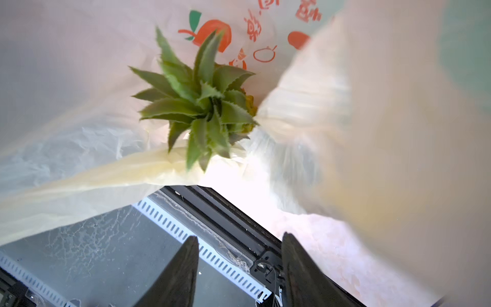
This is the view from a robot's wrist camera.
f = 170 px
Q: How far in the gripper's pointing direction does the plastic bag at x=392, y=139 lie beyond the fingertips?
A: 22.6 centimeters
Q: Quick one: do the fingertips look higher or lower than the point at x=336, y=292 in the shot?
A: higher
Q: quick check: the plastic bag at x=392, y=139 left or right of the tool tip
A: right
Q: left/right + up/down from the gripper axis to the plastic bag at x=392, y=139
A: 27.7 centimeters to the right, 3.9 centimeters down
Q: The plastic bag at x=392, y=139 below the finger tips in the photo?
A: no
